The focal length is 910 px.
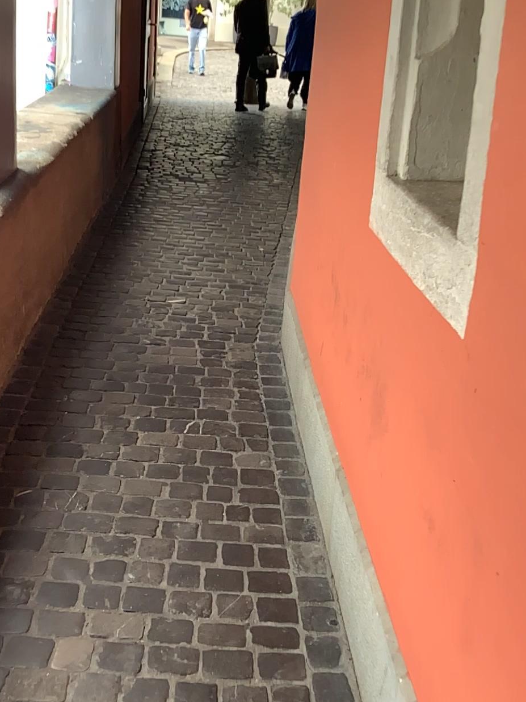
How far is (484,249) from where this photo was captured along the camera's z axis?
4.35 ft

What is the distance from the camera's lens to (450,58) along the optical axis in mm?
1894

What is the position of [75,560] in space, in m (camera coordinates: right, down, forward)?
(-0.45, 0.50, 2.17)

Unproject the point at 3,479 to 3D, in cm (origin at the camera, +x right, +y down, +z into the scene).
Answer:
(-71, 35, 247)

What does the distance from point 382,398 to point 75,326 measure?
1958mm

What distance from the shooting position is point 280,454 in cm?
275

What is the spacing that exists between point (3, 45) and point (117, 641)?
195cm

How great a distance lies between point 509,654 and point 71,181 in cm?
348

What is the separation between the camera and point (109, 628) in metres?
1.96

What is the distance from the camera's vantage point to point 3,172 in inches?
121

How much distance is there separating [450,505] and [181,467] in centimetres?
132

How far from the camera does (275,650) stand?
194cm

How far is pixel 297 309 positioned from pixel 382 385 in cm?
130

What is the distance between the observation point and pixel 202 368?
10.9 feet

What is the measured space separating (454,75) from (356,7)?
652mm

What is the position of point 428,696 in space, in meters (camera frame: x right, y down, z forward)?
(0.26, 0.55, 1.45)

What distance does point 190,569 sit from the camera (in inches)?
85.8

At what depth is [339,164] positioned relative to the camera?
2929 mm
